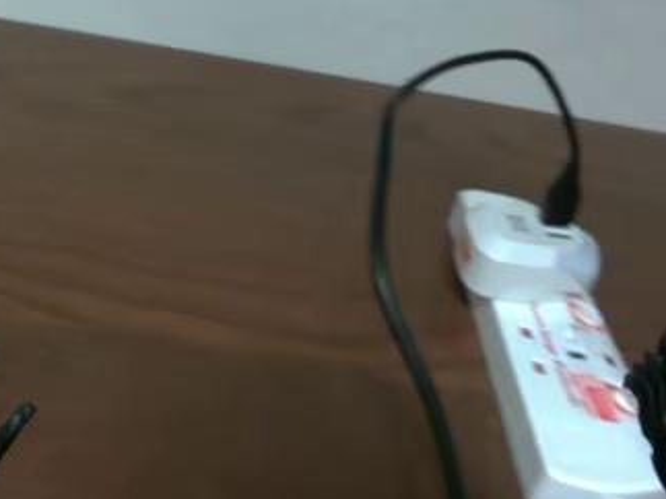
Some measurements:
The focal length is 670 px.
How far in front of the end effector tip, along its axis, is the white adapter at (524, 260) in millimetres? 212 mm
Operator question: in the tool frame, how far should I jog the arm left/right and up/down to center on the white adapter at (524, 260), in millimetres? right: 113 mm / down: 118 mm
